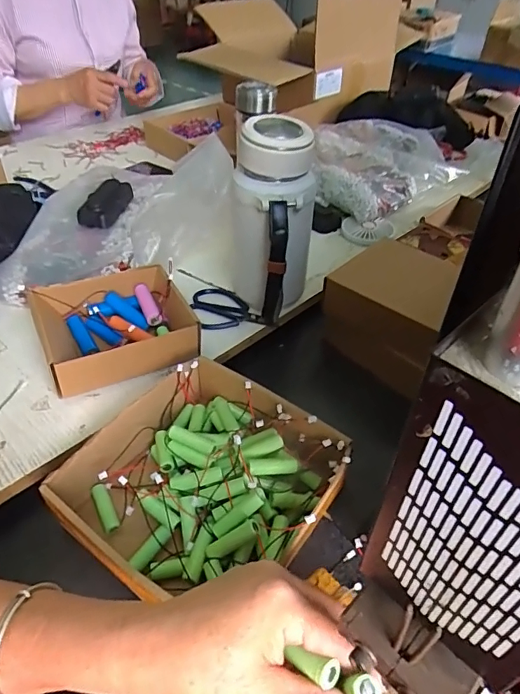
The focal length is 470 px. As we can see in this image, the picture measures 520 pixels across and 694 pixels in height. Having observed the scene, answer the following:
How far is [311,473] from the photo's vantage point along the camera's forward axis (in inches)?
17.62

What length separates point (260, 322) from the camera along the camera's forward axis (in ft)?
2.010

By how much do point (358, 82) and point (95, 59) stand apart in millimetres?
688

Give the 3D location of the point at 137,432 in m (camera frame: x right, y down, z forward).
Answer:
(-0.124, 0.087, 0.478)

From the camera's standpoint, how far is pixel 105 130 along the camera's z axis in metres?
1.174

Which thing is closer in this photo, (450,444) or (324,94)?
(450,444)

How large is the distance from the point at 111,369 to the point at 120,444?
86 mm

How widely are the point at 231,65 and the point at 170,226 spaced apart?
77.8 cm

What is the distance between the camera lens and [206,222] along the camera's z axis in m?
0.658

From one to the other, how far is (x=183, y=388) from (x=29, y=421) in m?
0.160

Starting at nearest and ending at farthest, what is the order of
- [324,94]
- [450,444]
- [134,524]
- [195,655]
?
[450,444]
[195,655]
[134,524]
[324,94]

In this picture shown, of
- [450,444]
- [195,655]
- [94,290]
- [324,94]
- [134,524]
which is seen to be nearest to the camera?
[450,444]

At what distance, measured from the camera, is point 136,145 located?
107.5 centimetres

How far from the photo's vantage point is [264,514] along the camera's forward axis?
0.416 m

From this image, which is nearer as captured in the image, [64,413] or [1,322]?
[64,413]

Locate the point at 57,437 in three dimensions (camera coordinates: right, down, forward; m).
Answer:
(-0.204, 0.090, 0.475)

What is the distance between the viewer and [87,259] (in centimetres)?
64.3

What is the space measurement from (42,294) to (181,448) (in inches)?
10.45

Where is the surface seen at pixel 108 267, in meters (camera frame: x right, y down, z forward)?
(-0.205, -0.108, 0.639)

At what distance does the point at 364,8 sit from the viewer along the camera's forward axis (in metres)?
1.004

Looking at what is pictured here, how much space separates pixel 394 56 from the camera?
3.815 feet

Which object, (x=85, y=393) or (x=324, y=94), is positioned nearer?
(x=85, y=393)

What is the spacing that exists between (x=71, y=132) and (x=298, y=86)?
552 mm
